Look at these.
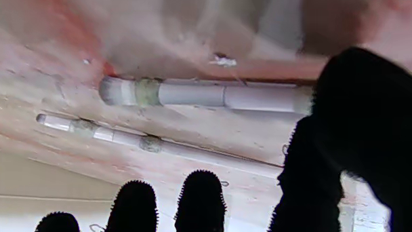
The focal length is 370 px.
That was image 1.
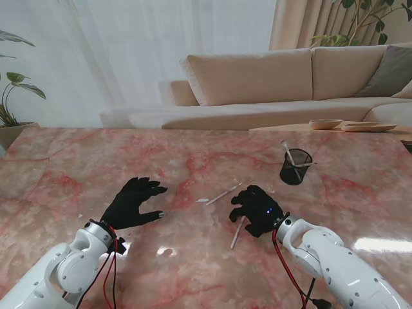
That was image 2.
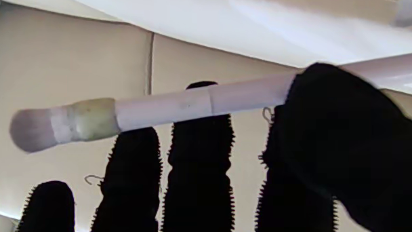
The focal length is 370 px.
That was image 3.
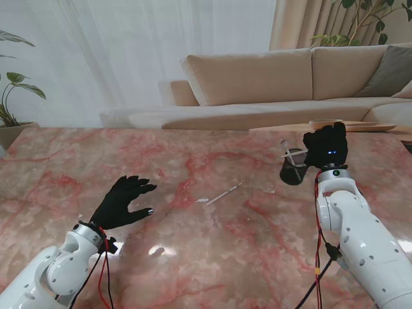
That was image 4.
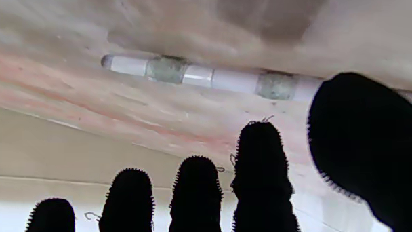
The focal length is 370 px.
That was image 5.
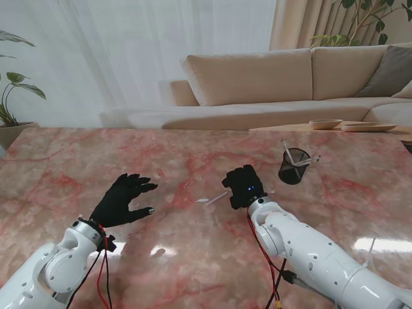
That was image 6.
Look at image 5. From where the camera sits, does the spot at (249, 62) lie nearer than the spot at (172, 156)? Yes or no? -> Yes
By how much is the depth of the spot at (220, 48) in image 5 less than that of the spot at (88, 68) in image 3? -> 23.5 cm
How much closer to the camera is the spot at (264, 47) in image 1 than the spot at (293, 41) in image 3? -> 25.3 cm
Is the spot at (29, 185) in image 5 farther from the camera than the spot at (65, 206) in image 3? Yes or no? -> Yes
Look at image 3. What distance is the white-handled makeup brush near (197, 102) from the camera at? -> About 11.4 cm
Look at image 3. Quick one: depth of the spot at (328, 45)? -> About 35.8 cm
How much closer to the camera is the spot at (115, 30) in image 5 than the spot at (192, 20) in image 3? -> 20.6 cm
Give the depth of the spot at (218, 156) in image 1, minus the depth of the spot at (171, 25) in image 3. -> -12.1 cm
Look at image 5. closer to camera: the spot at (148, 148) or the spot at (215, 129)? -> The spot at (215, 129)
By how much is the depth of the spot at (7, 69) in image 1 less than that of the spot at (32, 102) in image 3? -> 20.3 cm
